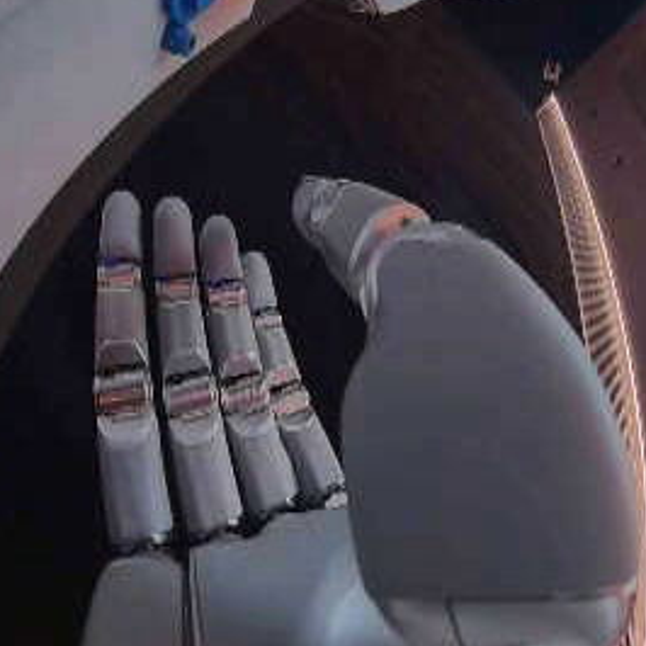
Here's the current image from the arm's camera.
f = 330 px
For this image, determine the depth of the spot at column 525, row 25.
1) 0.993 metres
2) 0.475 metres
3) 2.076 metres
3
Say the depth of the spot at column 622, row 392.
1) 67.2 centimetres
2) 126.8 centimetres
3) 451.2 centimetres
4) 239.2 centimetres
2
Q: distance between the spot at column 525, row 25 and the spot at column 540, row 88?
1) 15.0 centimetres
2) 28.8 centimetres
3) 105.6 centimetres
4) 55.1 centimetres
4
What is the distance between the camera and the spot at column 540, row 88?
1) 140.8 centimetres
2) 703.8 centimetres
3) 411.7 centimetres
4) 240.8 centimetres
4
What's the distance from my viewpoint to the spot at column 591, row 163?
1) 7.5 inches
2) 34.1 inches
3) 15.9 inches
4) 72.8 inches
4
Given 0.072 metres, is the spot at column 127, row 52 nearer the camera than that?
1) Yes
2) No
2
